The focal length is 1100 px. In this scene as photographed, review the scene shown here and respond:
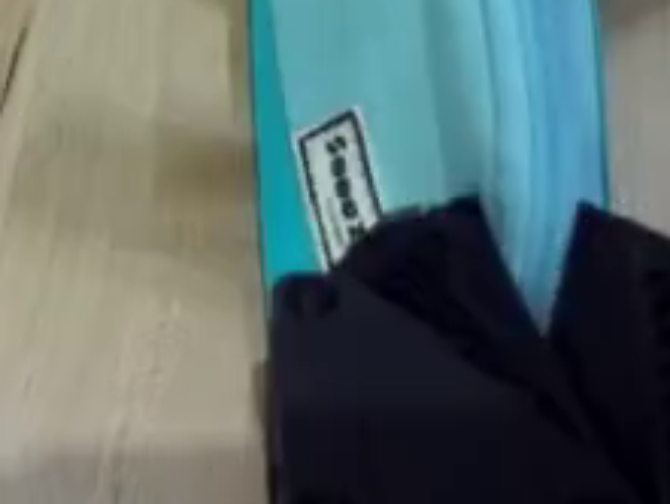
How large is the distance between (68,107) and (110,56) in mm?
18

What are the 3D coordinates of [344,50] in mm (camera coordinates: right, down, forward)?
(2, -39, 209)

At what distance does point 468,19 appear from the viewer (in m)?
0.189

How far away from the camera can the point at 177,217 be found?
0.279 metres

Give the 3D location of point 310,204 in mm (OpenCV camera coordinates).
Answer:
(-5, -9, 217)

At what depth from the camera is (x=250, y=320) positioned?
272 mm

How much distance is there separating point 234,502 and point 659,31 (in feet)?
0.544

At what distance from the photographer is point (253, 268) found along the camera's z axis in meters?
0.276

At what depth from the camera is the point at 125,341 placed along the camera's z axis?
269 millimetres

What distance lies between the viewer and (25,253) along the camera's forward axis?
0.274 meters

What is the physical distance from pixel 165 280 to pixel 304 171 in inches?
2.78

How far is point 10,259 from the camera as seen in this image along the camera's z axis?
274 mm

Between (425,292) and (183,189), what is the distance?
126mm

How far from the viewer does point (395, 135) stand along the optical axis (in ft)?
0.659

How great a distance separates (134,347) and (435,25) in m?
0.118

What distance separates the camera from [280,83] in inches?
8.74

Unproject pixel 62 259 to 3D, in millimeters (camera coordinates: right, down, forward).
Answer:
(-69, 2, 274)
